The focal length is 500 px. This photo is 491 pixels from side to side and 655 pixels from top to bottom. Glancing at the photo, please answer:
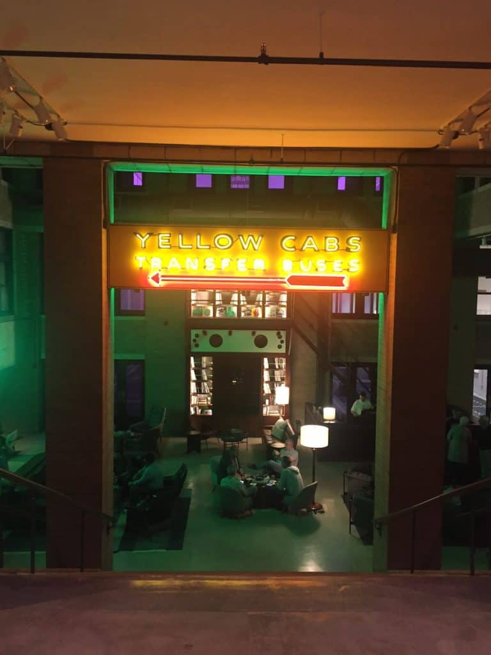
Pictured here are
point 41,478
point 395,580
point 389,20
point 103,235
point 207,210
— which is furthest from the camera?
point 207,210

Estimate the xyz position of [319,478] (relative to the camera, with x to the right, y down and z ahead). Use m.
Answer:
(1.82, 3.67, 12.15)

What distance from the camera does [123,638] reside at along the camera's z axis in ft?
12.4

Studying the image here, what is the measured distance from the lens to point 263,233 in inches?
264

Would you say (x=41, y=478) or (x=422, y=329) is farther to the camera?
(x=41, y=478)

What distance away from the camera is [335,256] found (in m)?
6.70

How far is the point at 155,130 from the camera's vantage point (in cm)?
592

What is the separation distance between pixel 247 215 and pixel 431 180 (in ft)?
21.0

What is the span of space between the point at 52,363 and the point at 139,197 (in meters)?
9.17

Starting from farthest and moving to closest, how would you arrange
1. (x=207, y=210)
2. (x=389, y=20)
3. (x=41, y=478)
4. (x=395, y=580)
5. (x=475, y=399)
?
(x=475, y=399)
(x=207, y=210)
(x=41, y=478)
(x=395, y=580)
(x=389, y=20)

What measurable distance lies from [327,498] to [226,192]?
9205 mm

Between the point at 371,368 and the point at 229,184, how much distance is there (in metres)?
7.26

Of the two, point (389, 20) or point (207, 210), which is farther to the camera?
point (207, 210)

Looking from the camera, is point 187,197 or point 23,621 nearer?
point 23,621

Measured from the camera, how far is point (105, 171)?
6.61 metres

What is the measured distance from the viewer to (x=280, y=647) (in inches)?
145

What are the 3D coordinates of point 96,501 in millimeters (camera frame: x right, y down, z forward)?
(-1980, 2312, 6637)

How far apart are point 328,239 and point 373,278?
80cm

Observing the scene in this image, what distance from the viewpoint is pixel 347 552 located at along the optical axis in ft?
27.8

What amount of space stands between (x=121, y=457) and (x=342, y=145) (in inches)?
340

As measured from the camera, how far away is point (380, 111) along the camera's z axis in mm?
5160

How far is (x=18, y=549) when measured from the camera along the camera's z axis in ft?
27.9

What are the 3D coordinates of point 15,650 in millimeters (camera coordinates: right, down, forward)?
(-1675, 2344, 3621)
